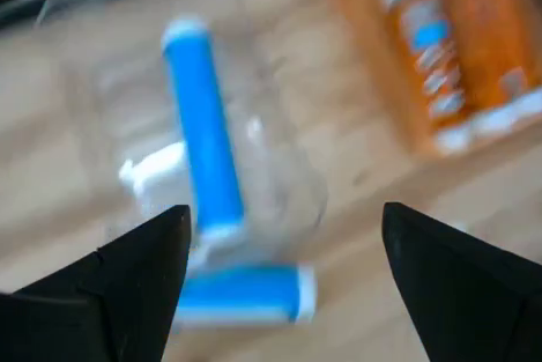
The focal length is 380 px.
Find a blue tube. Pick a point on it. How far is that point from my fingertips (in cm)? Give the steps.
Where the fingertips would meet: pixel (290, 222), depth ≈ 11.0 cm
Blue tube: pixel (187, 42), depth ≈ 36.9 cm
Forward = object depth - fingertip depth = 36.9 - 11.0 = 25.9 cm
Right of the fingertips ≈ -7.7 cm
Down from the fingertips ≈ -13.3 cm
Distance = sqrt(forward^2 + right^2 + down^2) = sqrt(25.9^2 + (-7.7)^2 + (-13.3)^2) = 30.1 cm
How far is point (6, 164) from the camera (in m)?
0.38
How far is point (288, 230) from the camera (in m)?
0.40
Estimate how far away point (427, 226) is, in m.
0.09
